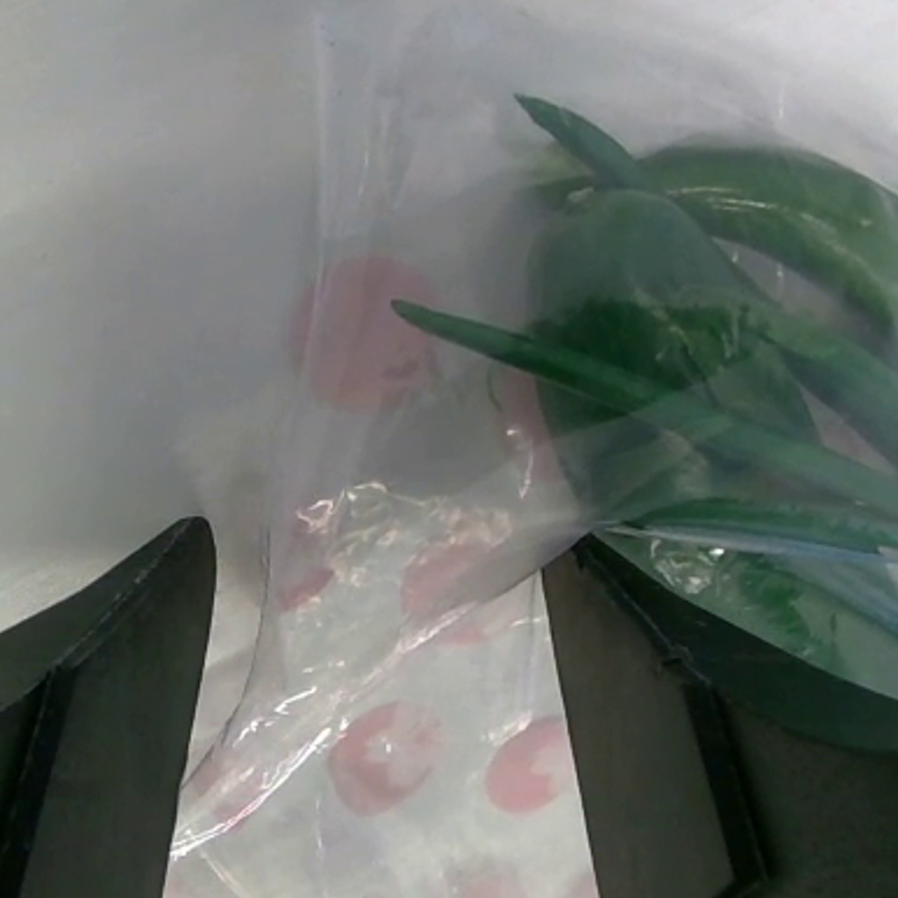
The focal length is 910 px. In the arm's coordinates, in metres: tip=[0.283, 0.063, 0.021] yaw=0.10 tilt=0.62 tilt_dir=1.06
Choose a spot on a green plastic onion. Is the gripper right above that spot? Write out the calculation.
Green plastic onion: pixel (810, 398)
Going straight down, the gripper lands at: (382, 549)
Error right in the image: about 0.074 m
Error up in the image: about 0.021 m
Image right, in the arm's axes = (cos(yaw), sin(yaw)) = (cos(0.10), sin(0.10)) = (0.995, 0.100)
Image up, in the arm's axes = (-sin(yaw), cos(yaw)) = (-0.100, 0.995)
Move = error right * image right + error up * image up = 0.074 * (0.995, 0.100) + 0.021 * (-0.100, 0.995) = (0.072, 0.028) m
Goal = tip + move = (0.283, 0.063) + (0.072, 0.028) = (0.355, 0.091) m
Distance to move = sqrt(0.072^2 + 0.028^2) = 0.077 m
Lined up (within 0.02 m)? 0.077 >= 0.02, so no
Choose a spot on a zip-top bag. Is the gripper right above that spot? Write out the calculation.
Zip-top bag: pixel (415, 633)
Going straight down, the gripper lands at: (382, 549)
Error right in the image: about 0.005 m
Error up in the image: about -0.018 m
Image right, in the arm's axes = (cos(yaw), sin(yaw)) = (cos(0.10), sin(0.10)) = (0.995, 0.100)
Image up, in the arm's axes = (-sin(yaw), cos(yaw)) = (-0.100, 0.995)
Move = error right * image right + error up * image up = 0.005 * (0.995, 0.100) + (-0.018) * (-0.100, 0.995) = (0.007, -0.017) m
Goal = tip + move = (0.283, 0.063) + (0.007, -0.017) = (0.290, 0.046) m
Distance to move = sqrt(0.007^2 + (-0.017)^2) = 0.018 m
Lined up (within 0.02 m)? 0.018 < 0.02, so yes
